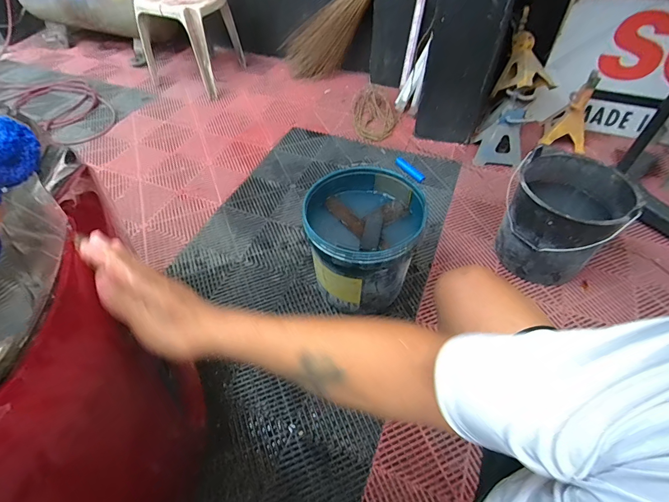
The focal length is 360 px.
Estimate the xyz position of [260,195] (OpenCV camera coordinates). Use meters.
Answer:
(-0.297, -0.221, 1.420)

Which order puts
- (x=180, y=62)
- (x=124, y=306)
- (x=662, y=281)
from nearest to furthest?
(x=124, y=306) → (x=662, y=281) → (x=180, y=62)

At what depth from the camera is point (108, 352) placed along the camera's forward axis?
12.86 inches

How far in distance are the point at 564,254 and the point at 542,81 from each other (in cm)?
97.3

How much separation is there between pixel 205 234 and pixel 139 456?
85.5 cm

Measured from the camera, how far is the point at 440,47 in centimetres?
142.1

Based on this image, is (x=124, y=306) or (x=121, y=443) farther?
(x=121, y=443)

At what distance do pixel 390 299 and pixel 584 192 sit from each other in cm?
71.9

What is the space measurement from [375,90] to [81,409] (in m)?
1.882

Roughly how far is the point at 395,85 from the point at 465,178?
2.670 feet

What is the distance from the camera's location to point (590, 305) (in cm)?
111.3

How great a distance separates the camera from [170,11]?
168.8 cm

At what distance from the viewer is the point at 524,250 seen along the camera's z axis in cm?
107.3

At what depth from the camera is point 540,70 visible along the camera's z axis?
1592 mm

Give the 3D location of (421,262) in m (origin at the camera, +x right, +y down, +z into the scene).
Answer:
(0.290, 0.037, 1.187)

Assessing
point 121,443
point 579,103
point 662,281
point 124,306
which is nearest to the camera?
point 124,306

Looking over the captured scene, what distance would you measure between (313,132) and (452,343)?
156.1 cm

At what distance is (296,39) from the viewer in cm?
209.3

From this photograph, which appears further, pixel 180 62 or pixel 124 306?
pixel 180 62

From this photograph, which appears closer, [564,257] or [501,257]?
[564,257]

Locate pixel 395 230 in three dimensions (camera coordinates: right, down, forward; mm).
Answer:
(178, -60, 1036)

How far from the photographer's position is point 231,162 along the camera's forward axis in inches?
61.17

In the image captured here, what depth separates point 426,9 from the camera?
1.736 m
